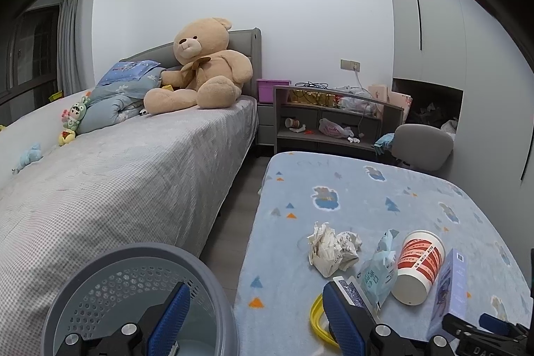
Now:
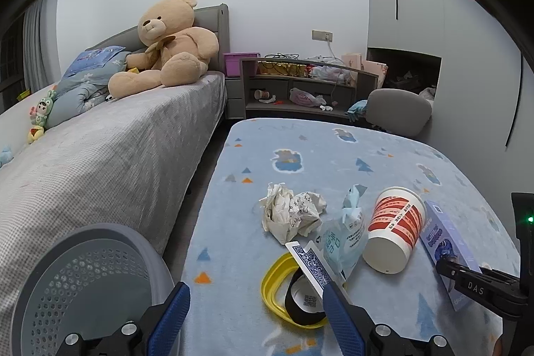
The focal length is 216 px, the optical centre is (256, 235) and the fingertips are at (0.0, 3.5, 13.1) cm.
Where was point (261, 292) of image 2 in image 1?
[309, 317]
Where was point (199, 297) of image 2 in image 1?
[254, 319]
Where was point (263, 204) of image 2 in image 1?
[310, 241]
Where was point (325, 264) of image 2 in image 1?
[363, 295]
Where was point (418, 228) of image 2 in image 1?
[438, 267]
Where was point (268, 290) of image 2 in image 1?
[313, 316]
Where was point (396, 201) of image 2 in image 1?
[421, 243]
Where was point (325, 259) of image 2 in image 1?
[364, 292]
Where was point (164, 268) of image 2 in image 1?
[223, 292]
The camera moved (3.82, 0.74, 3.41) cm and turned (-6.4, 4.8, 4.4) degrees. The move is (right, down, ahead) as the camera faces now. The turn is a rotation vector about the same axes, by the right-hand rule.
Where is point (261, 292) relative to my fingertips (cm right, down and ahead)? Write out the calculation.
Match in image 1: (309, 317)
Lens distortion: too large to triangulate
Depth ≈ 18.1 cm
Right of the camera = (x − centre x) × depth ÷ focal length = (261 − 256) × 18.1 ÷ 216 = 0.4 cm
Down from the camera = (y − centre y) × depth ÷ focal length = (292 − 235) × 18.1 ÷ 216 = 4.8 cm
From the fingertips = (right, down, depth) − fingertips = (0.4, 4.8, 18.1) − (0.0, 3.5, 13.1) = (0.4, 1.3, 5.0) cm
Between the fingers? no
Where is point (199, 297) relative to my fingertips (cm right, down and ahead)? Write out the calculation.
Match in image 1: (254, 319)
Lens distortion: small
Without the rotation = (254, 319) rotated by (6.4, -4.8, -4.4) degrees = (242, 293)
Parallax in x = 242 − 199 = 43 px
Pixels from centre = 242 − 256 = -14 px
Depth = (focal length × move right − pixels from centre × move ahead) ÷ parallax = (216 × 3.82 − (-14) × 3.41) ÷ 43 = (825.12 − (-47.74)) ÷ 43 = 872.86 ÷ 43 = 20.3 cm
Right of the camera ≈ -5.6 cm
Down from the camera ≈ 6.2 cm
From the fingertips = (right, down, depth) − fingertips = (-5.6, 6.2, 20.3) − (0.0, 3.5, 13.1) = (-5.6, 2.7, 7.2) cm
Between the fingers? no
